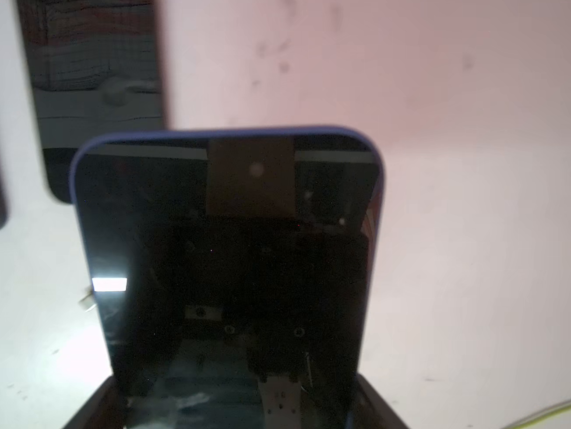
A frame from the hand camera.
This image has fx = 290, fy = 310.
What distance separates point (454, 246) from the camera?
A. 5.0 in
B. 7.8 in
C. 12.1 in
B
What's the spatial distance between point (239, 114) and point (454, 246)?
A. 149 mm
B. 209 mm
A
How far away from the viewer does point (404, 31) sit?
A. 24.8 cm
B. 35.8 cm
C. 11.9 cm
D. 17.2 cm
D
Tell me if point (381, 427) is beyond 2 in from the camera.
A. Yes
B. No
A
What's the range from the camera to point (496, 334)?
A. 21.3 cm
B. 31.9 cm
A
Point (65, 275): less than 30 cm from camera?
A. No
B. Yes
B
